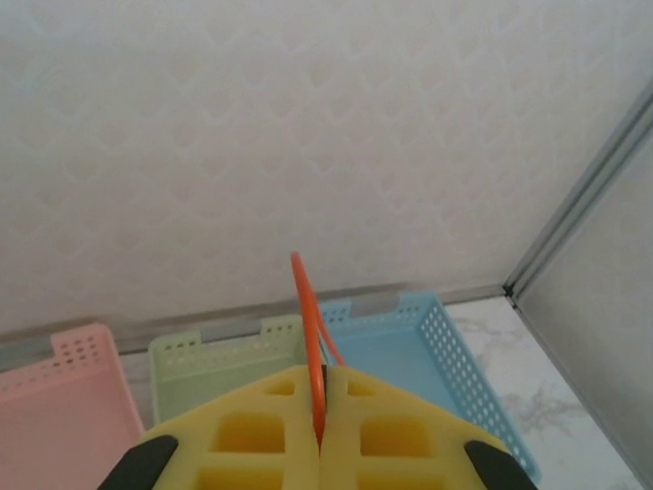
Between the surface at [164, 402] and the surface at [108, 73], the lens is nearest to the surface at [108, 73].
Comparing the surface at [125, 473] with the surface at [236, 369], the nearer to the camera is the surface at [125, 473].
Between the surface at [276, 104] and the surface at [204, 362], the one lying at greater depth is the surface at [204, 362].
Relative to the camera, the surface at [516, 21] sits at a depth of 46.4 centimeters.
